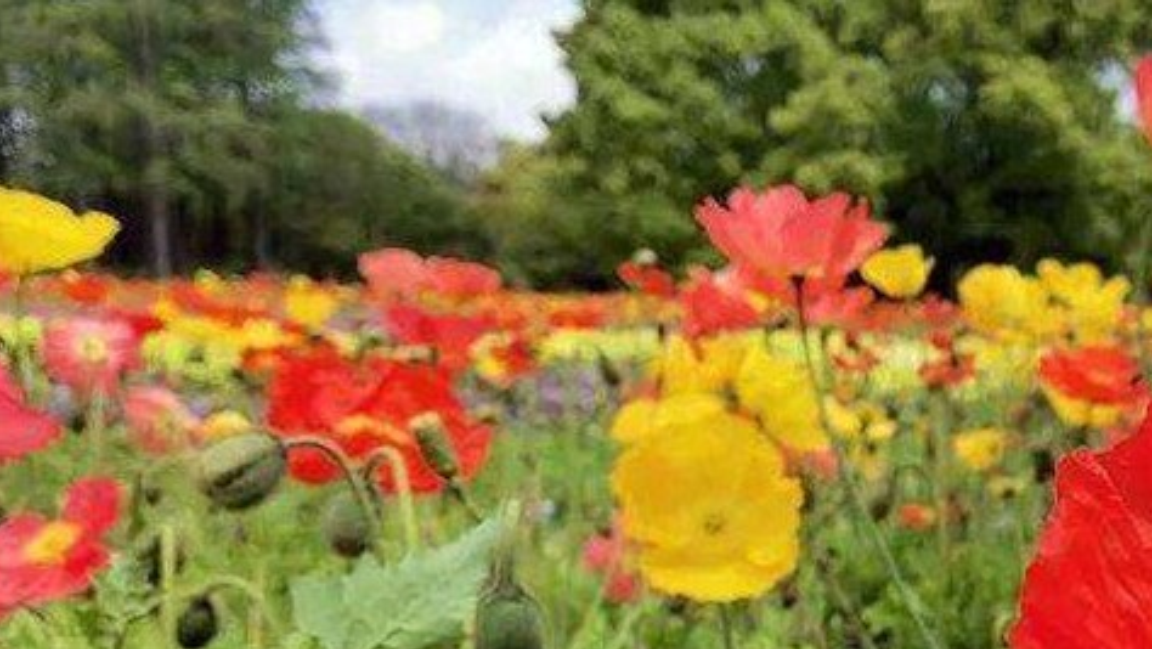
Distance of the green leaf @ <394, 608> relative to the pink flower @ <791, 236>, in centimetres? approximately 31.6 cm
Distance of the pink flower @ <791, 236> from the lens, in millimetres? approximately 1004 mm
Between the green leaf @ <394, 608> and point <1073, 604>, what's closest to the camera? point <1073, 604>
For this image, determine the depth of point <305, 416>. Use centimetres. approximately 100.4 cm
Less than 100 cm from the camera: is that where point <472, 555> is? yes
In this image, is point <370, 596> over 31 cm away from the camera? yes
